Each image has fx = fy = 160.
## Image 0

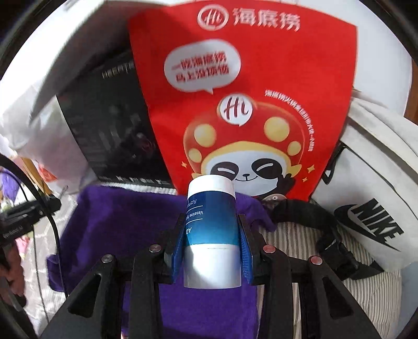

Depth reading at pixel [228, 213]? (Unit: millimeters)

101

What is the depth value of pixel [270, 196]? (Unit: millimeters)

228

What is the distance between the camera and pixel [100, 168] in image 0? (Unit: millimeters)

283

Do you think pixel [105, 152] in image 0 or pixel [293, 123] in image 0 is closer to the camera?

pixel [293, 123] in image 0

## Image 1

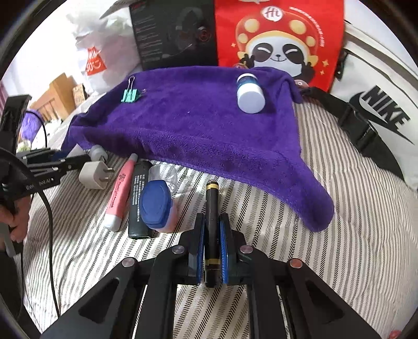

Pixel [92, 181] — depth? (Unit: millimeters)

136

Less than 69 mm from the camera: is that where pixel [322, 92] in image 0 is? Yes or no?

no

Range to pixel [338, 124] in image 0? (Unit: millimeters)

132

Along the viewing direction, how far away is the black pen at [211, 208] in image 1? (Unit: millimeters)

114

